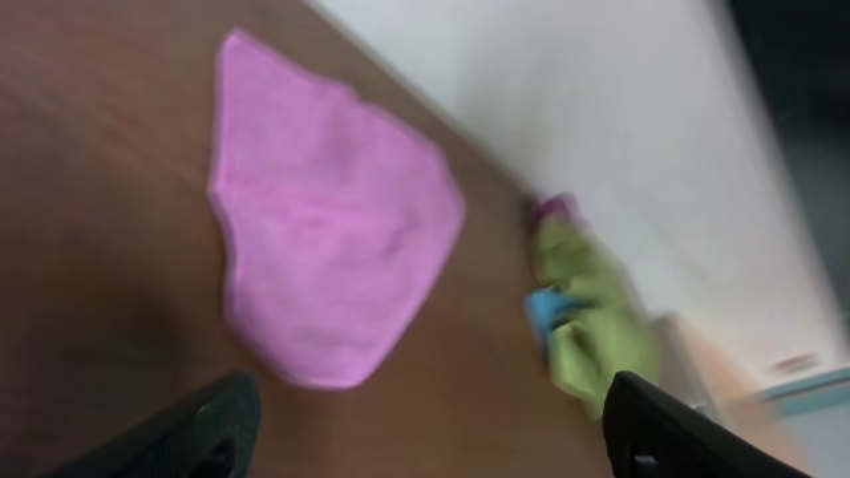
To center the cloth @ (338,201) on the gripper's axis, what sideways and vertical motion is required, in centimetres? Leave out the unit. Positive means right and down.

(-7.3, 5.5)

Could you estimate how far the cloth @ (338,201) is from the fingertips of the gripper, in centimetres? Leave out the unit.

27.6

